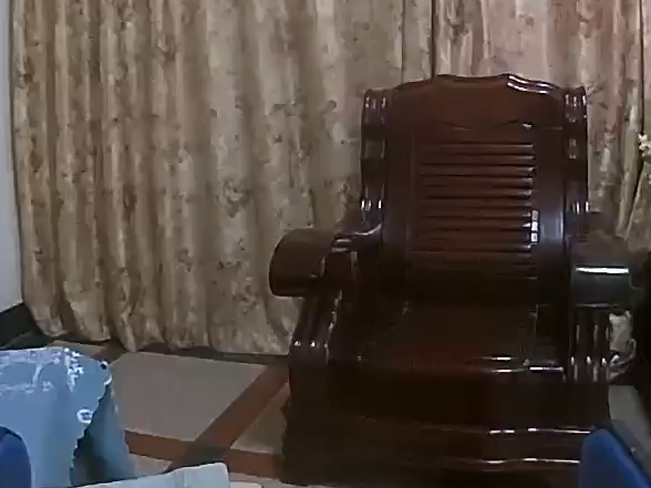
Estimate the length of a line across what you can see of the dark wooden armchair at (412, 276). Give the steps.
True size ≈ 81.2 cm
Edge pixels: (269, 278), (630, 273)
Size in pixels = √((630 − 269)² + (278 − 273)²) = 361 px
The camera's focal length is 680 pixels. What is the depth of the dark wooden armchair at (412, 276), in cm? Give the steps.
Depth = focal length × true size ÷ size in pixels = 680 × 81.2 ÷ 361 = 153.0 cm
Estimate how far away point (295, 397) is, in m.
1.631
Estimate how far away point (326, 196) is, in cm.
239.8
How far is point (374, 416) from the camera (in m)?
1.562
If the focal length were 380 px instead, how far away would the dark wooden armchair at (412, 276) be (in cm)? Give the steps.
Depth = focal length × true size ÷ size in pixels = 380 × 81.2 ÷ 361 = 85.5 cm
